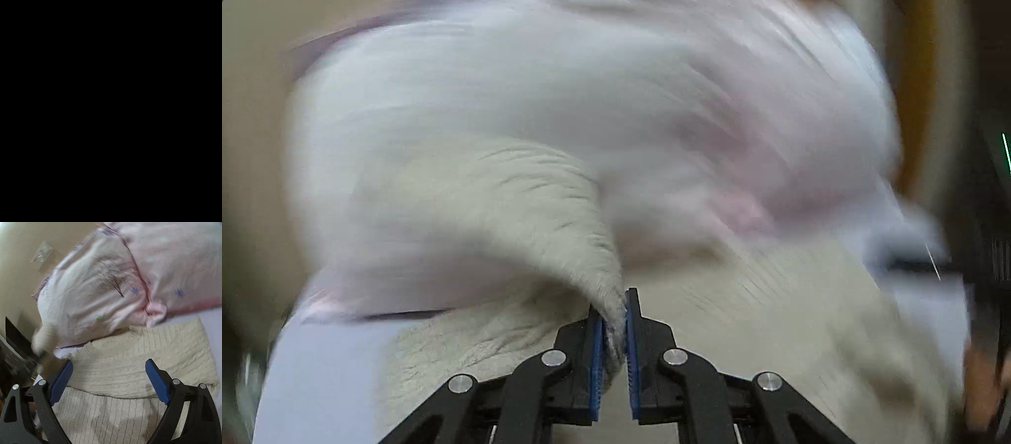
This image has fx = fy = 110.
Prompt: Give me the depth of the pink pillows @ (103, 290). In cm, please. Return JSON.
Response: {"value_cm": 27.6}

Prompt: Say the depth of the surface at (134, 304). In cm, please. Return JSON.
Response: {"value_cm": 28.4}

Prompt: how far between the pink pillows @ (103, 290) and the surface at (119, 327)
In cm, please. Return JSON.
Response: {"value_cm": 11.9}

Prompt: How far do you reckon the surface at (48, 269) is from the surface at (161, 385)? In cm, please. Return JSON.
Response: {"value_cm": 60.7}

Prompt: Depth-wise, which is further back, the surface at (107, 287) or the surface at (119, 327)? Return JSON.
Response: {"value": "surface at (119, 327)"}

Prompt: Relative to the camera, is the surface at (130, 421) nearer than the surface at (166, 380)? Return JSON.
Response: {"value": false}

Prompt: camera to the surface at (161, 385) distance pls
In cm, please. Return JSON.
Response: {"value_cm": 7.1}

